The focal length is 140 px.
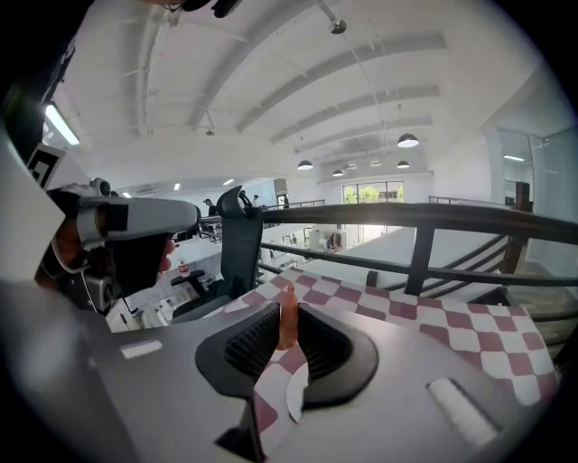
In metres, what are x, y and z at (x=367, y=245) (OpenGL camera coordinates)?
(1.095, -0.150, -1.773)

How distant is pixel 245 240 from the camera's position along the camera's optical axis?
0.667 meters

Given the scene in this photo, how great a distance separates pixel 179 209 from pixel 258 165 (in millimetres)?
5060

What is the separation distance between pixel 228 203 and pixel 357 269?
72.67 inches

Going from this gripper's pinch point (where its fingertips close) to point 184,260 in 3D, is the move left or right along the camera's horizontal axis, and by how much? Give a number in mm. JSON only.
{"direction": "left", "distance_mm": 676}

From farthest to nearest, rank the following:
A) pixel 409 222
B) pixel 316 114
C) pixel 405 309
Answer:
1. pixel 316 114
2. pixel 409 222
3. pixel 405 309

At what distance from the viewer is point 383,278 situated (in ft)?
5.502

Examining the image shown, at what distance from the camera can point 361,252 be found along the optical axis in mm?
1836

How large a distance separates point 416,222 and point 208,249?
1.399 metres

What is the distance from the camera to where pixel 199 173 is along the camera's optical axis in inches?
130.27

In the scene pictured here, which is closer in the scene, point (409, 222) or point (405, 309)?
point (405, 309)

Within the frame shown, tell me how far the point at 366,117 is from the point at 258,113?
3.130 m

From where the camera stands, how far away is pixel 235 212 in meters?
0.666

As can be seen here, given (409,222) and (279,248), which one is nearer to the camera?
(409,222)

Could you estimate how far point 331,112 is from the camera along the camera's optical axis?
2.991 meters

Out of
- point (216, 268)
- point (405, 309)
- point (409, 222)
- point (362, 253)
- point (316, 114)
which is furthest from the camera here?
point (316, 114)

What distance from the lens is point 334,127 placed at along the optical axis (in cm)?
380.4

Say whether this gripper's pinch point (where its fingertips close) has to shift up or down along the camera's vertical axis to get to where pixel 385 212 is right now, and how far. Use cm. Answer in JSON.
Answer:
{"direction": "up", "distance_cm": 12.6}

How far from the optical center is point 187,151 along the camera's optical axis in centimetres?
295.6

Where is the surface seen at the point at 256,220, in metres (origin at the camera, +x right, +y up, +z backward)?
(-0.146, 0.066, -0.603)

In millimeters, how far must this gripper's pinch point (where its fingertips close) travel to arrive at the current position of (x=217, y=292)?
844

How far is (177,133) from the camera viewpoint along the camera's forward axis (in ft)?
8.217

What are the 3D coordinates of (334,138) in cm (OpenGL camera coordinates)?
(167.0, 354.9, -430.8)

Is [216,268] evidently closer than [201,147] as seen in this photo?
Yes

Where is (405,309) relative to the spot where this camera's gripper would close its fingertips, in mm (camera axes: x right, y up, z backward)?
(337, -159, -181)

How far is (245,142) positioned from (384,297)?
5.191m

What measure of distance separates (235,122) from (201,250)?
4.079 meters
